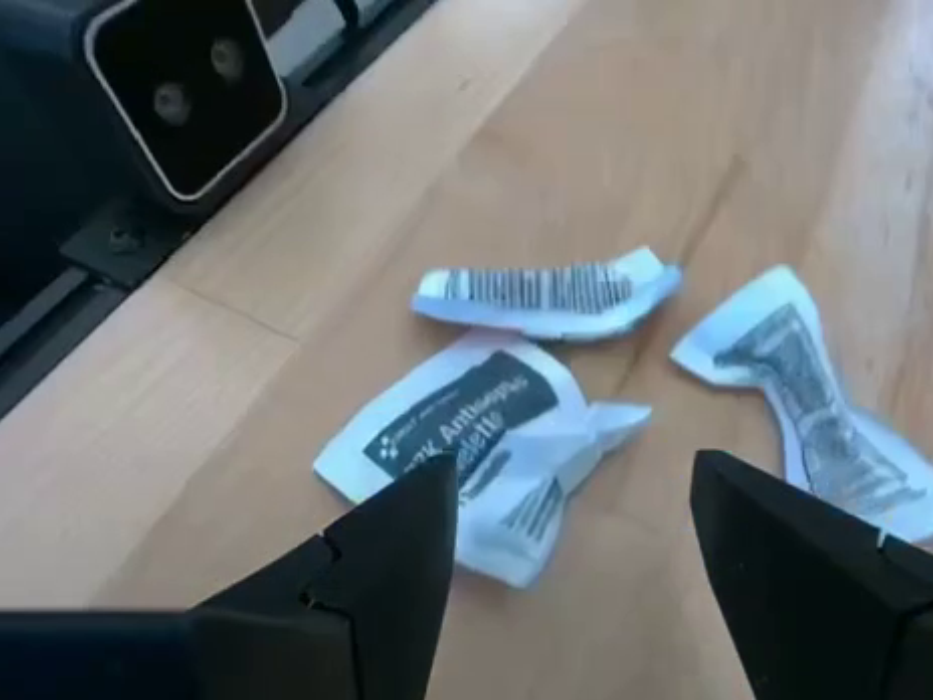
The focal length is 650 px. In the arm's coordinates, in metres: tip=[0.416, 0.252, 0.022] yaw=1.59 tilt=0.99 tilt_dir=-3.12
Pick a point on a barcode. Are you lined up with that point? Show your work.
Barcode: at (547, 292)
Going straight down, the gripper lands at: (568, 509)
Gap right in the picture ≈ -0.003 m
Gap up in the picture ≈ 0.048 m
Picture right, in the arm's axes = (cos(yaw), sin(yaw)) = (cos(1.59), sin(1.59)) = (-0.019, 1.000)
Picture up, in the arm's axes = (-sin(yaw), cos(yaw)) = (-1.000, -0.019)
Move = gap right × picture right + gap up × picture up = -0.003 × (-0.019, 1.000) + 0.048 × (-1.000, -0.019) = (-0.048, -0.004) m
New position = tip + move = (0.416, 0.252) + (-0.048, -0.004) = (0.368, 0.248) m
Length of the move = √((-0.048)² + (-0.004)²) = 0.048 m
Lined up (within 0.02 m)? 0.048 ≥ 0.02, so no
